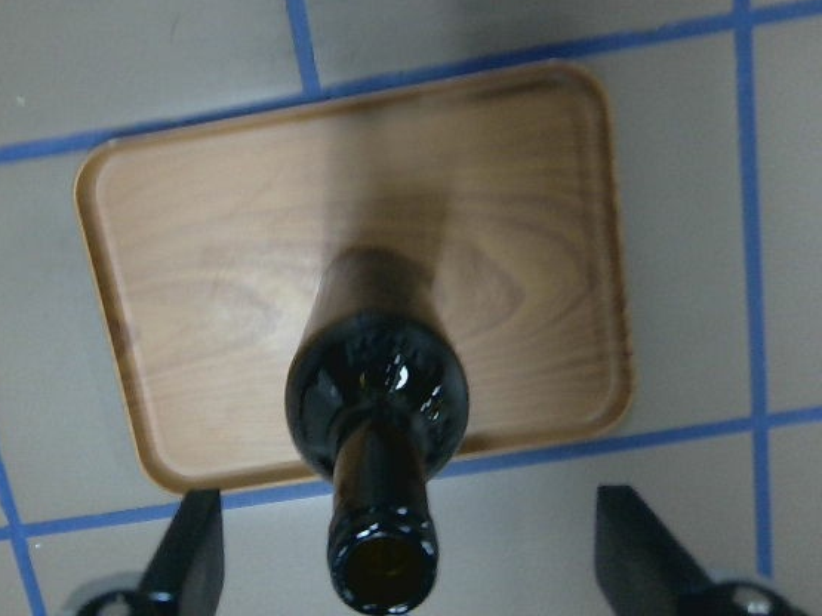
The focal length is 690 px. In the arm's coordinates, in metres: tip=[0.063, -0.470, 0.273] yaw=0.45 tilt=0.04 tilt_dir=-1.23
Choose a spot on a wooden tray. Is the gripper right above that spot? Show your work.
Wooden tray: pixel (477, 175)
Spot straight below the gripper: (387, 388)
Gap right in the image ~ 0.063 m
Gap up in the image ~ 0.072 m
Image right, in the arm's axes = (cos(yaw), sin(yaw)) = (cos(0.45), sin(0.45)) = (0.900, 0.435)
Image up, in the arm's axes = (-sin(yaw), cos(yaw)) = (-0.435, 0.900)
Move = gap right * image right + gap up * image up = 0.063 * (0.900, 0.435) + 0.072 * (-0.435, 0.900) = (0.025, 0.092) m
Target = tip + move = (0.063, -0.470) + (0.025, 0.092) = (0.088, -0.378) m
Length of the move = sqrt(0.025**2 + 0.092**2) = 0.095 m
Lined up (within 0.02 m)? 0.095 >= 0.02, so no
